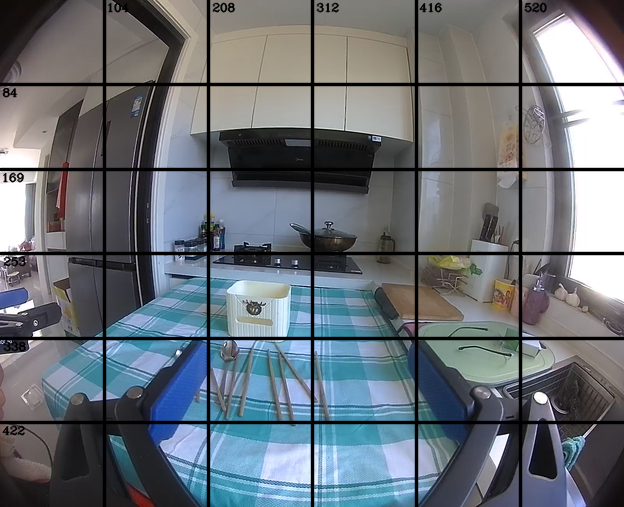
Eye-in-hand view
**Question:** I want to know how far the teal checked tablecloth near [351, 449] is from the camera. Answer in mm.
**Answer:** 288 millimetres

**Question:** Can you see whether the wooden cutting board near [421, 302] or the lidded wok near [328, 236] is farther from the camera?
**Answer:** The lidded wok

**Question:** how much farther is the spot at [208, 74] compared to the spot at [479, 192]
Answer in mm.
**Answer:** 169 millimetres

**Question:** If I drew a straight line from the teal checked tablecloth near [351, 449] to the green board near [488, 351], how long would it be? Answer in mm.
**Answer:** 367 millimetres

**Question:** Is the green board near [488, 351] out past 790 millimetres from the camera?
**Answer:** No

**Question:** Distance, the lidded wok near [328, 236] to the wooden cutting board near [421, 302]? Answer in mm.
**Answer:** 612 millimetres

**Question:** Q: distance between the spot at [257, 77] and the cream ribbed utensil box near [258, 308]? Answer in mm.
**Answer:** 1288 millimetres

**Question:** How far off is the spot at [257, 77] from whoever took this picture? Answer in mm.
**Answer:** 1027 millimetres

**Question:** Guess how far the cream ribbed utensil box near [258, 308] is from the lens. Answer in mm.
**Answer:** 583 millimetres

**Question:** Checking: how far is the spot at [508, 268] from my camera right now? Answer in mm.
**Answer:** 749 millimetres

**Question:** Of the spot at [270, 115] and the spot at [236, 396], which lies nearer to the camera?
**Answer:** The spot at [236, 396]

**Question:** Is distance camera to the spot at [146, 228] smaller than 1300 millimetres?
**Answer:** Yes

